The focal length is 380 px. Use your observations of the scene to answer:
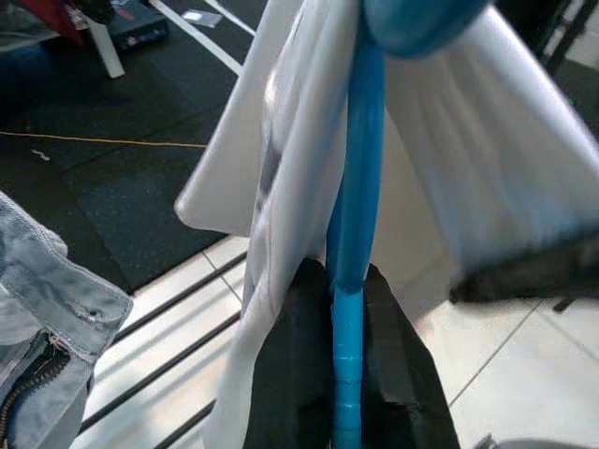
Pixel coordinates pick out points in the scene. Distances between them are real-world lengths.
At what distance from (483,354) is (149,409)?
677 mm

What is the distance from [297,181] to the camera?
7.7 centimetres

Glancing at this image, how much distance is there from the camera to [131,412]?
675 mm

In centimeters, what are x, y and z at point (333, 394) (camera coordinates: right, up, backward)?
(0.6, -2.9, -6.4)

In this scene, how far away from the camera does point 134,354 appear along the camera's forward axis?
73.4 centimetres

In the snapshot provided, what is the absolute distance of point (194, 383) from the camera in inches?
28.15

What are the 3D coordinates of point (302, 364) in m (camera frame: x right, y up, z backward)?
(0.001, -0.024, -0.064)

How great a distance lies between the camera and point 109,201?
0.93m

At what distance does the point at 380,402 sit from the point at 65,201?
3.416 feet

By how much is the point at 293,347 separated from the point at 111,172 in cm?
105.0

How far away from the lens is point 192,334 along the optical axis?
766 mm

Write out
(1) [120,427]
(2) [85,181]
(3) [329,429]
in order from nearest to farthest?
(3) [329,429] < (1) [120,427] < (2) [85,181]

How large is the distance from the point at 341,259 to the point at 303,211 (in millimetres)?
17

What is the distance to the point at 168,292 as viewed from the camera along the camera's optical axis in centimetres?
81.8

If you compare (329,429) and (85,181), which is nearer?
(329,429)

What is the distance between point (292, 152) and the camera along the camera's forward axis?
77mm

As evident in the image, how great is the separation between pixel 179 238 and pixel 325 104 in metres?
0.86

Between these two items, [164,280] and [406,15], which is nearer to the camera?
[406,15]

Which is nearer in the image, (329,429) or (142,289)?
(329,429)

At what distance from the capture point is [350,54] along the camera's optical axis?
6.9 centimetres

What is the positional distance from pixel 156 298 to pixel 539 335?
2.770 feet

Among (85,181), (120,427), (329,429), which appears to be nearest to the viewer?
(329,429)

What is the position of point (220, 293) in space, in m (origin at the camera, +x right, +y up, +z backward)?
(-0.172, -0.153, -0.824)
